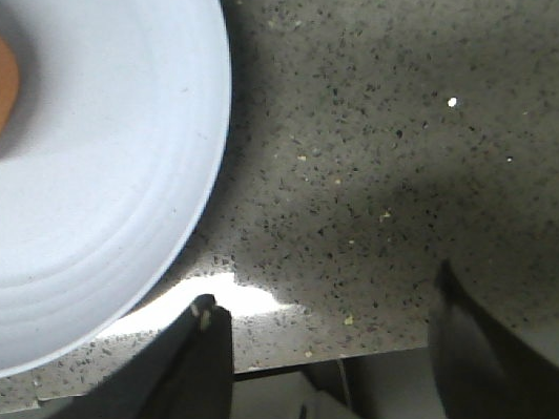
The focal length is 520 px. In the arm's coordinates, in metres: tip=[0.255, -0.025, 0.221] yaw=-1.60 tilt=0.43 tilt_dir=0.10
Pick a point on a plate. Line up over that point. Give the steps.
Plate: pixel (102, 166)
Going straight down, the gripper lands at: (343, 277)
Offset right in the image ≈ -0.104 m
Offset up in the image ≈ 0.051 m
Image right, in the arm's axes = (cos(yaw), sin(yaw)) = (cos(-1.60), sin(-1.60)) = (-0.029, -1.000)
Image up, in the arm's axes = (-sin(yaw), cos(yaw)) = (1.000, -0.029)
Move = offset right · image right + offset up · image up = -0.104 · (-0.029, -1.000) + 0.051 · (1.000, -0.029) = (0.054, 0.103) m
Goal = tip + move = (0.255, -0.025) + (0.054, 0.103) = (0.309, 0.078) m
Length of the move = √(0.054² + 0.103²) = 0.116 m
Already lined up (within 0.02 m)? 0.116 ≥ 0.02, so no
